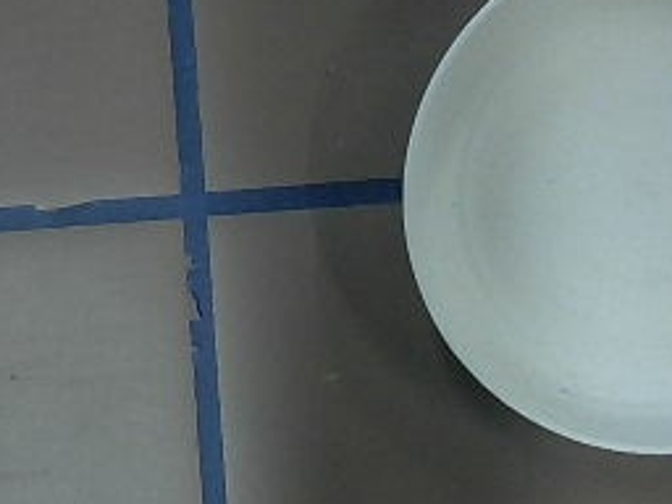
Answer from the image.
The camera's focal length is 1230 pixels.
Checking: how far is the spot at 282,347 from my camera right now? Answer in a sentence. It's roughly 49.7 cm from the lens.
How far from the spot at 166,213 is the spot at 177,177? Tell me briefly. Around 1.5 cm.
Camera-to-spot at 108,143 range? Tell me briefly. 48.6 cm from the camera.
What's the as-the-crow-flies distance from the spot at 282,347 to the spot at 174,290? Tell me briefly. approx 4.9 cm
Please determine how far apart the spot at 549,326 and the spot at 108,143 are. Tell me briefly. Around 19.0 cm.
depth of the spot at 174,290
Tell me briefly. Somewhere near 49.2 cm.
